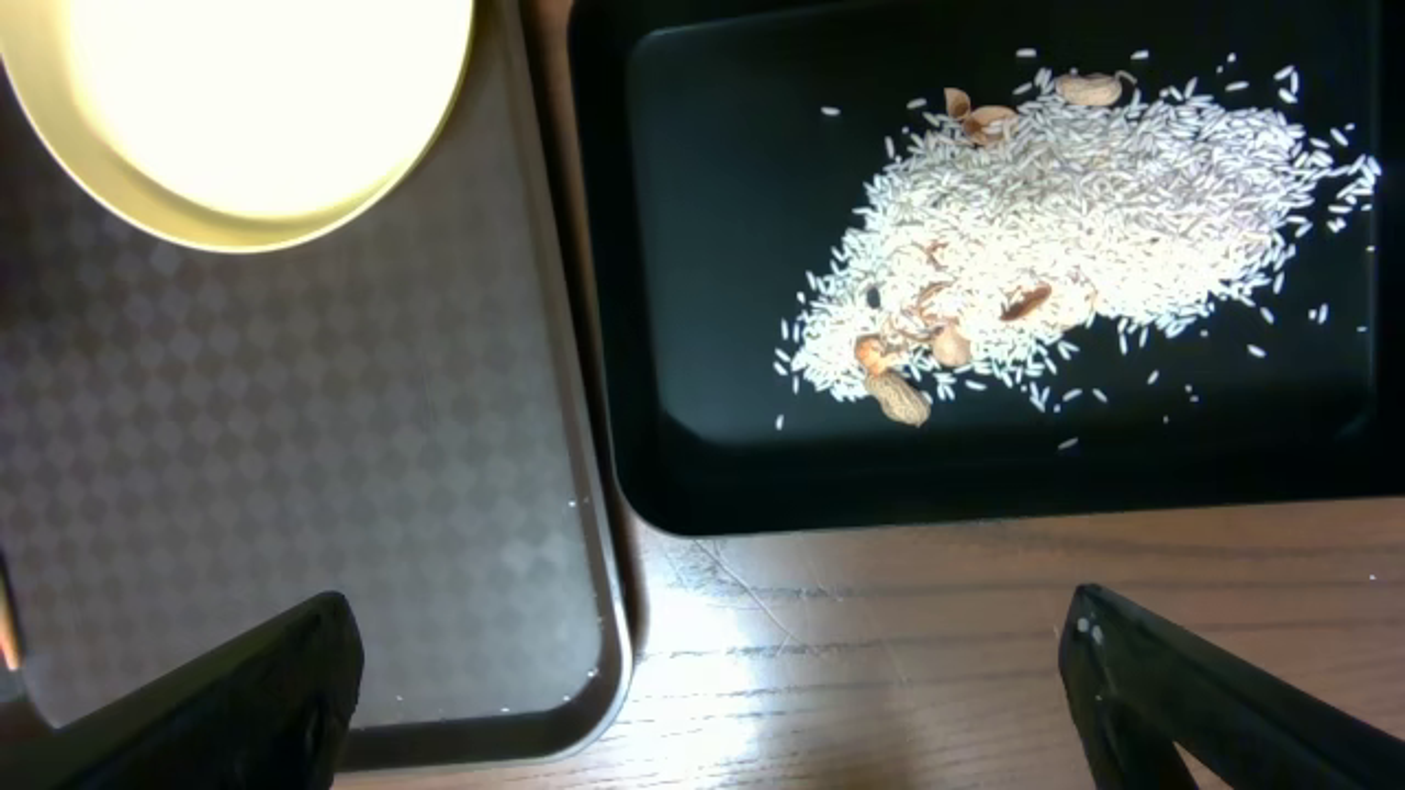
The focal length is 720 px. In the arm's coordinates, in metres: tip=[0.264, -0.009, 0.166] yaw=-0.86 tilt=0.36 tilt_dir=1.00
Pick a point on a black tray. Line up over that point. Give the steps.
Black tray: at (703, 475)
Where the gripper would land: (747, 443)
Offset right in the picture ≈ -0.017 m
Offset up in the picture ≈ -0.013 m
Picture right, in the arm's axes = (cos(yaw), sin(yaw)) = (cos(-0.86), sin(-0.86)) = (0.652, -0.758)
Picture up, in the arm's axes = (-sin(yaw), cos(yaw)) = (0.758, 0.652)
Move = offset right · picture right + offset up · picture up = -0.017 · (0.652, -0.758) + (-0.013) · (0.758, 0.652) = (-0.021, 0.004) m
Goal = tip + move = (0.264, -0.009) + (-0.021, 0.004) = (0.243, -0.005) m
Length of the move = √((-0.021)² + 0.004²) = 0.021 m
Lined up before moving (within 0.02 m)? 0.021 ≥ 0.02, so no
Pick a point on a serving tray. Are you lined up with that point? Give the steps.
Serving tray: at (288, 439)
Where the gripper would land: (747, 443)
Offset right in the picture ≈ -0.189 m
Offset up in the picture ≈ -0.003 m
Picture right, in the arm's axes = (cos(yaw), sin(yaw)) = (cos(-0.86), sin(-0.86)) = (0.652, -0.758)
Picture up, in the arm's axes = (-sin(yaw), cos(yaw)) = (0.758, 0.652)
Move = offset right · picture right + offset up · picture up = -0.189 · (0.652, -0.758) + (-0.003) · (0.758, 0.652) = (-0.126, 0.141) m
Goal = tip + move = (0.264, -0.009) + (-0.126, 0.141) = (0.138, 0.132) m
Length of the move = √((-0.126)² + 0.141²) = 0.189 m
Lined up (within 0.02 m)? 0.189 ≥ 0.02, so no
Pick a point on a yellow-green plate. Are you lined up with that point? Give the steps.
Yellow-green plate: at (220, 99)
Where the gripper would land: (747, 443)
Offset right in the picture ≈ -0.206 m
Offset up in the picture ≈ 0.131 m
Picture right, in the arm's axes = (cos(yaw), sin(yaw)) = (cos(-0.86), sin(-0.86)) = (0.652, -0.758)
Picture up, in the arm's axes = (-sin(yaw), cos(yaw)) = (0.758, 0.652)
Move = offset right · picture right + offset up · picture up = -0.206 · (0.652, -0.758) + 0.131 · (0.758, 0.652) = (-0.035, 0.242) m
Goal = tip + move = (0.264, -0.009) + (-0.035, 0.242) = (0.229, 0.233) m
Length of the move = √((-0.035)² + 0.242²) = 0.245 m
Lined up (within 0.02 m)? 0.245 ≥ 0.02, so no
